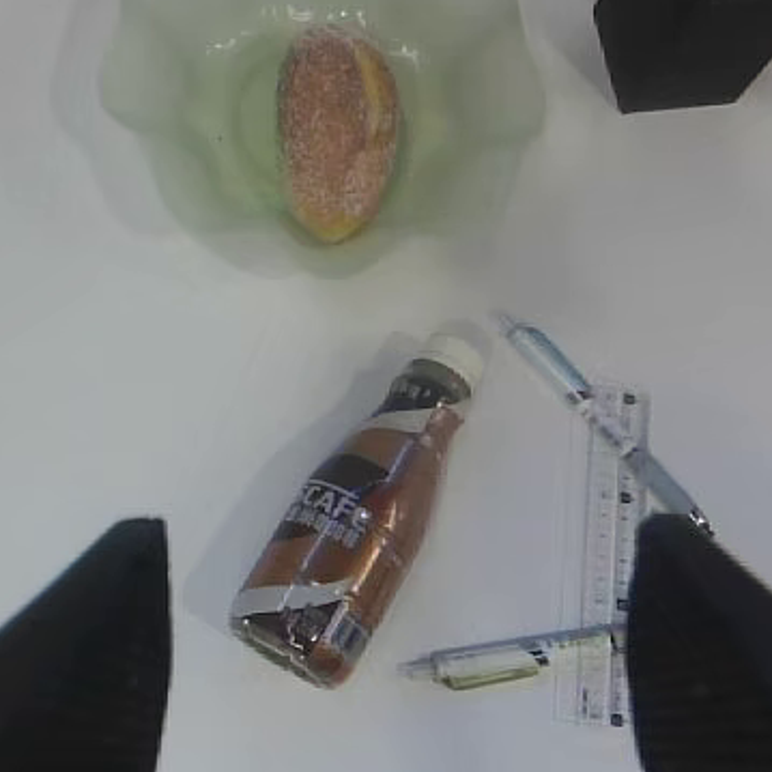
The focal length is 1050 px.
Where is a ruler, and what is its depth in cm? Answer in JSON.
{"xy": [605, 519], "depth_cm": 51.4}
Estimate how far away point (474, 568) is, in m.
0.499
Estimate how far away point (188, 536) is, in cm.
48.8
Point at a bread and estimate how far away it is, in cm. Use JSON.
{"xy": [338, 91], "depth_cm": 50.7}
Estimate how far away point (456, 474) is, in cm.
51.4
